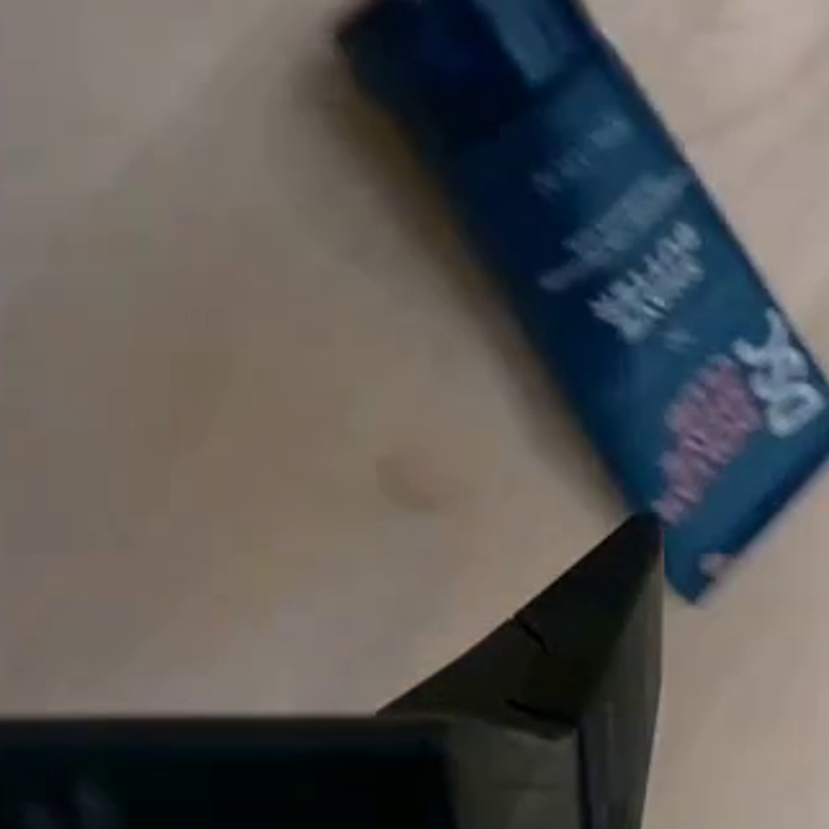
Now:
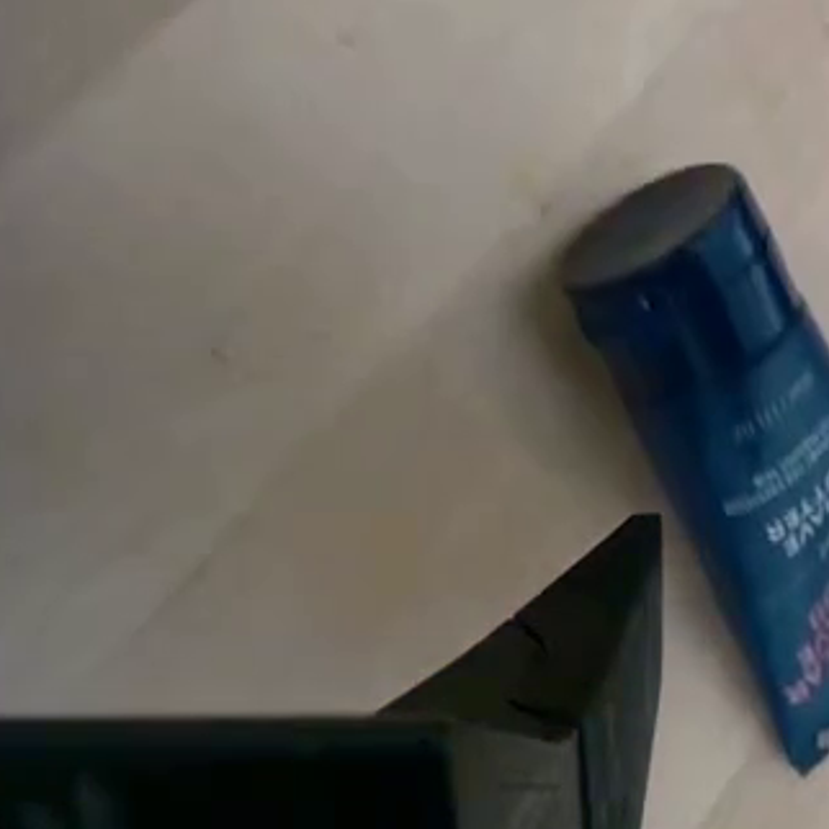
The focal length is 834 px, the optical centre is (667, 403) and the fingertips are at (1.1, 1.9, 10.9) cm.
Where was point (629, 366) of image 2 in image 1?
[415, 113]
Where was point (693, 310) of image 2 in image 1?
[461, 35]
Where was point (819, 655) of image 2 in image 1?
[687, 463]
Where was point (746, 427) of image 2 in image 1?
[547, 176]
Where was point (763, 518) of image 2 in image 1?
[587, 293]
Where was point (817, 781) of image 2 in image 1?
[709, 613]
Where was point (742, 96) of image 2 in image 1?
out of view
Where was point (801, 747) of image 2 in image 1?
[683, 572]
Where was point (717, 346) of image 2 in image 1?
[491, 72]
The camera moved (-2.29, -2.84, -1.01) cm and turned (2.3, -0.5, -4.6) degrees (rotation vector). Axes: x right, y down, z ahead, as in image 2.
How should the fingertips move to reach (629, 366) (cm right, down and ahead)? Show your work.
Match in image 1: (415, 113)
Lens distortion: small
With the camera's turn undone = (415, 113) rotated by (-2.3, 0.5, 4.6) degrees = (449, 132)
Parallax in y = 132 - 366 = -234 px
Pixels from centre = 132 - 403 = -271 px
Depth = (focal length · move down - pixels from centre · move ahead) / parallax = (834 · (-2.84) - (-271) · (-1.01)) / (-234) = (-2368.56 - 273.71) / (-234) = -2642.27 / (-234) = 11.3 cm
Right of the camera = (x - centre x) · depth / focal length = (629 - 667) · 11.3 / 834 = -0.5 cm
Down from the camera = (y - centre y) · depth / focal length = (366 - 403) · 11.3 / 834 = -0.5 cm
From the fingertips = (right, down, depth) - fingertips = (-0.5, -0.5, 11.3) - (1.1, 1.9, 10.9) = (-1.6, -2.4, 0.4) cm
Is that point where the fingertips would close? no
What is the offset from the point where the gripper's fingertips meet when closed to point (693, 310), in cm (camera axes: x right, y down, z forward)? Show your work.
Match in image 1: (461, 35)
Lens distortion: small
With the camera's turn undone = (461, 35) rotated by (-2.3, 0.5, 4.6) degrees = (500, 60)
Parallax in y = 60 - 310 = -250 px
Pixels from centre = 60 - 403 = -343 px
Depth = (focal length · move down - pixels from centre · move ahead) / parallax = (834 · (-2.84) - (-343) · (-1.01)) / (-250) = (-2368.56 - 346.43) / (-250) = -2714.99 / (-250) = 10.9 cm
Right of the camera = (x - centre x) · depth / focal length = (693 - 667) · 10.9 / 834 = 0.3 cm
Down from the camera = (y - centre y) · depth / focal length = (310 - 403) · 10.9 / 834 = -1.2 cm
From the fingertips = (right, down, depth) - fingertips = (0.3, -1.2, 10.9) - (1.1, 1.9, 10.9) = (-0.8, -3.1, 0.0) cm
Is that point where the fingertips would close? no
